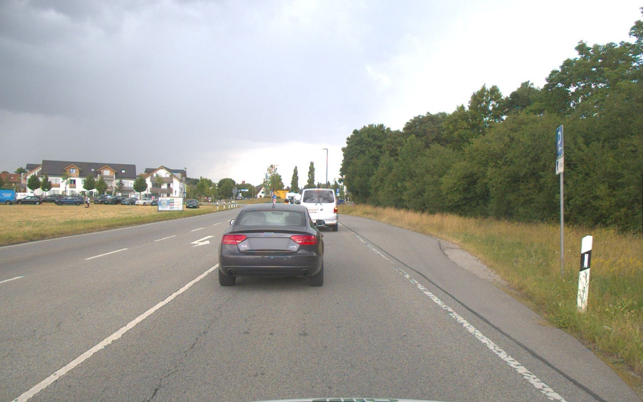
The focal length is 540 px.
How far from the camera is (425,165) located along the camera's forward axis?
4819cm

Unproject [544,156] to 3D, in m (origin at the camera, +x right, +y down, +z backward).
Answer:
(10.57, -1.92, -26.23)

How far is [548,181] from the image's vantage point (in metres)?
26.0

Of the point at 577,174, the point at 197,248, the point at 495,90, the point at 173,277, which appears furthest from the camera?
the point at 495,90

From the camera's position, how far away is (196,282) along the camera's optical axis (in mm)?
9857

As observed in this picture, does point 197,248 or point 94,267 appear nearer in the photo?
point 94,267

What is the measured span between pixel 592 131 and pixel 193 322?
83.2 ft

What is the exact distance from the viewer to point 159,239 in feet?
67.4

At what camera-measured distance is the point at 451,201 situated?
40295 millimetres

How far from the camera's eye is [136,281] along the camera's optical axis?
33.0ft

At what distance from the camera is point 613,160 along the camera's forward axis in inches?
775

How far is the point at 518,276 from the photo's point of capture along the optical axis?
1099cm

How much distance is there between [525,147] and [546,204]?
3.50m

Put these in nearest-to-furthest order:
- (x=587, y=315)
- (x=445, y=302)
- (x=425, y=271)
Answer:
(x=587, y=315)
(x=445, y=302)
(x=425, y=271)

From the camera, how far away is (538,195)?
98.4ft

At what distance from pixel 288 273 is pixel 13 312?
3.84 metres

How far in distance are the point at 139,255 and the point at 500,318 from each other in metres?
10.4

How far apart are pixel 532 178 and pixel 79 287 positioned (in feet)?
87.6

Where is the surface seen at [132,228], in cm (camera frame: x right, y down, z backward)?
(-992, 151, -2756)

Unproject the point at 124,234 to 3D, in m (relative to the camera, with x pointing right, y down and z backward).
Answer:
(-8.74, 1.51, -23.38)

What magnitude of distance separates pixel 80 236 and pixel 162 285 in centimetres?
1442

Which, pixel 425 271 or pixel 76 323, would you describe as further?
pixel 425 271

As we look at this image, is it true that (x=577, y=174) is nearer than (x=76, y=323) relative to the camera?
No
